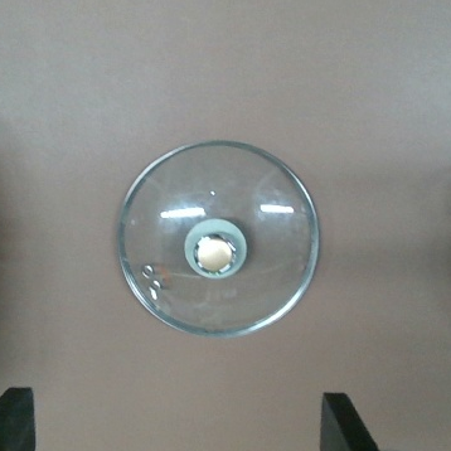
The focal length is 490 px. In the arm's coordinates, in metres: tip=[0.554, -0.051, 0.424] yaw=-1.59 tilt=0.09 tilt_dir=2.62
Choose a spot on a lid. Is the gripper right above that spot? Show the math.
Lid: at (216, 253)
Where the gripper would land: (214, 235)
Error right in the picture ≈ 0.001 m
Error up in the picture ≈ -0.018 m
Picture right, in the arm's axes = (cos(yaw), sin(yaw)) = (cos(-1.59), sin(-1.59)) = (-0.019, -1.000)
Picture up, in the arm's axes = (-sin(yaw), cos(yaw)) = (1.000, -0.019)
Move = error right × picture right + error up × picture up = 0.001 × (-0.019, -1.000) + (-0.018) × (1.000, -0.019) = (-0.018, -0.001) m
Target = tip + move = (0.554, -0.051) + (-0.018, -0.001) = (0.536, -0.052) m
Length of the move = √((-0.018)² + (-0.001)²) = 0.018 m
Lined up (within 0.02 m)? 0.018 < 0.02, so yes
